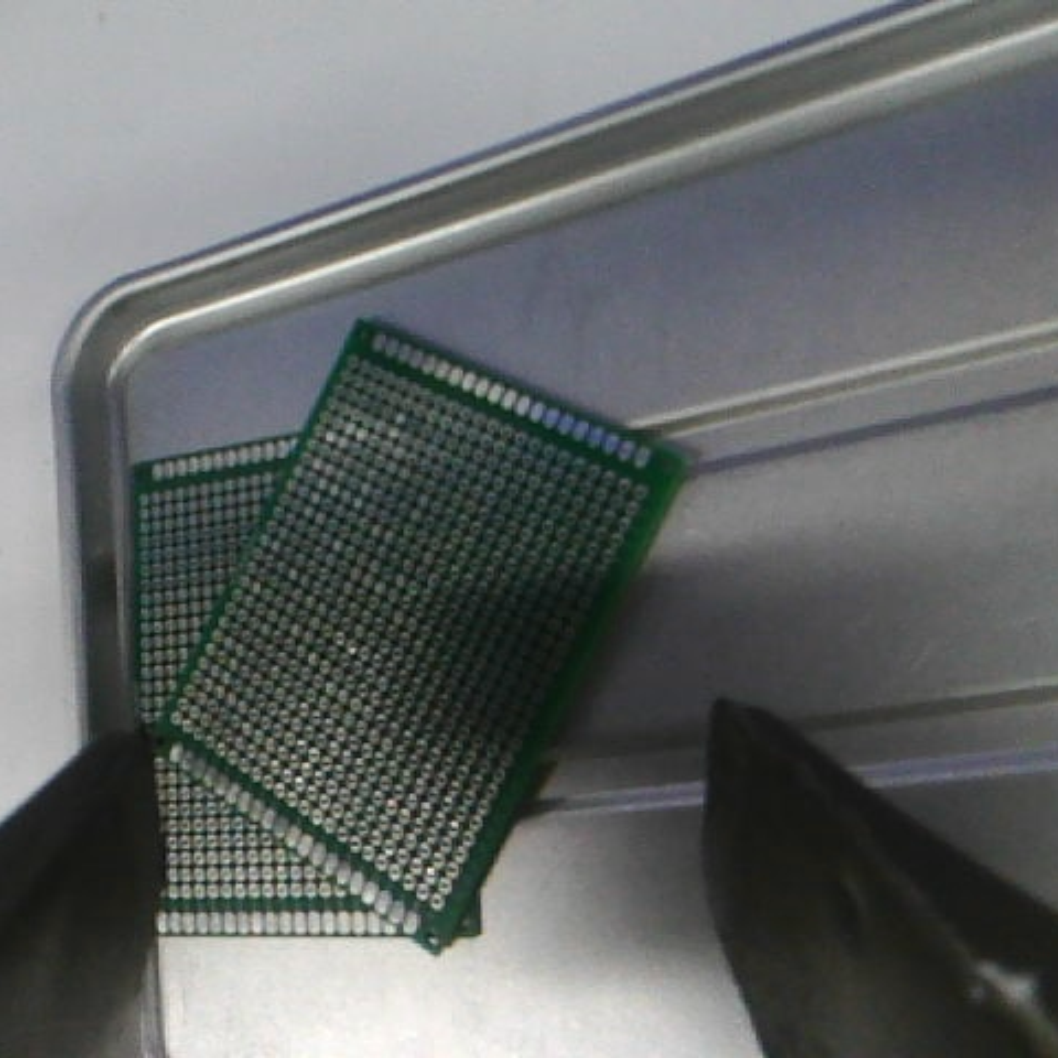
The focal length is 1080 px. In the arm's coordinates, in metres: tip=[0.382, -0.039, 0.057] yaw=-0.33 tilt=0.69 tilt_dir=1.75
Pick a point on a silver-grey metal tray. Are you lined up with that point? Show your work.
Silver-grey metal tray: pixel (825, 258)
Spot straight below the gripper: (561, 788)
Offset right in the image ≈ 0.044 m
Offset up in the image ≈ 0.074 m
Image right, in the arm's axes = (cos(yaw), sin(yaw)) = (cos(-0.33), sin(-0.33)) = (0.946, -0.324)
Image up, in the arm's axes = (-sin(yaw), cos(yaw)) = (0.324, 0.946)
Move = offset right * image right + offset up * image up = 0.044 * (0.946, -0.324) + 0.074 * (0.324, 0.946) = (0.066, 0.056) m
New position = tip + move = (0.382, -0.039) + (0.066, 0.056) = (0.448, 0.017) m
Distance to move = sqrt(0.066^2 + 0.056^2) = 0.087 m
Lined up (within 0.02 m)? 0.087 >= 0.02, so no
